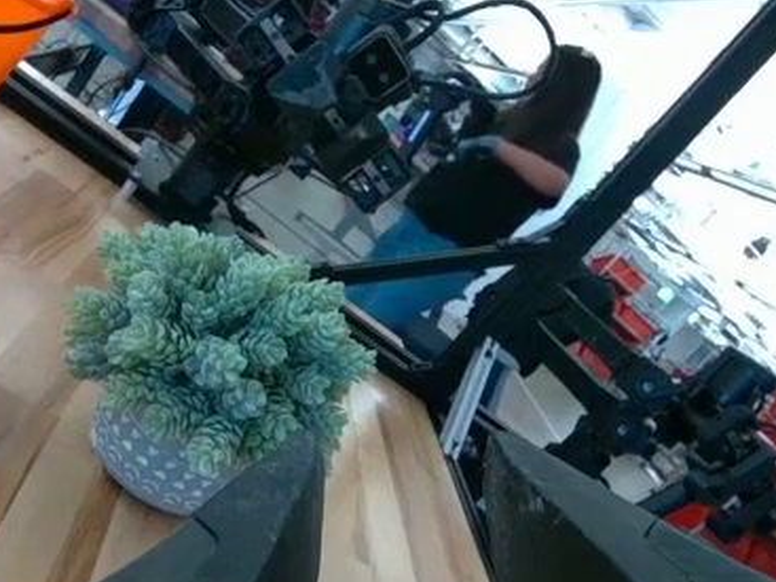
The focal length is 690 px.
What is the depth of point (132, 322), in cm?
30.3
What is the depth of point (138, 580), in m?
0.062
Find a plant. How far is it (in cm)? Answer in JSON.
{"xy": [214, 343], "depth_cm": 29.8}
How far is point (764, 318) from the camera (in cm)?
452.4
